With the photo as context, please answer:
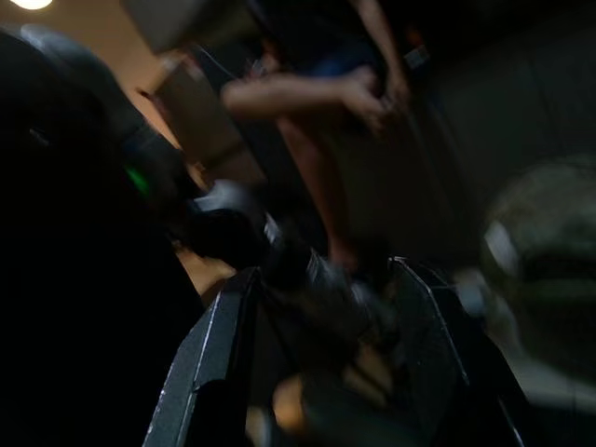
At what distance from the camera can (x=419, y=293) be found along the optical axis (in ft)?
0.302

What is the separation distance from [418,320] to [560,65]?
1.071 m

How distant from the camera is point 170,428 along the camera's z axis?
0.061 m

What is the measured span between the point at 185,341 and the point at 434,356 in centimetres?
5.2

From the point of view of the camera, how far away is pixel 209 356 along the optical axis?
2.84 inches

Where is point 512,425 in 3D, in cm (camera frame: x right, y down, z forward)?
(3.4, 3.3, 6.0)

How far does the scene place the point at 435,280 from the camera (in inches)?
3.56

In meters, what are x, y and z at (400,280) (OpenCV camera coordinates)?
(0.028, 0.018, 0.105)

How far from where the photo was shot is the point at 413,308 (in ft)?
0.311

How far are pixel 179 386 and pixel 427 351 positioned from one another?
53 millimetres

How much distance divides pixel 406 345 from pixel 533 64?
3.508 ft

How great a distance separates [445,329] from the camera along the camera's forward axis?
0.077 meters

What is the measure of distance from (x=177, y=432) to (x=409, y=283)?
65 mm

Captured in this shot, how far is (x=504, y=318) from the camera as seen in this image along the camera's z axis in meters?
0.893

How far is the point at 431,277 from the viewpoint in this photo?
9.3 cm

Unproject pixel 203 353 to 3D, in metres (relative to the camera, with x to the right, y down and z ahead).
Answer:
(-0.019, 0.026, 0.073)

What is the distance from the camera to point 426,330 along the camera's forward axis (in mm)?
86
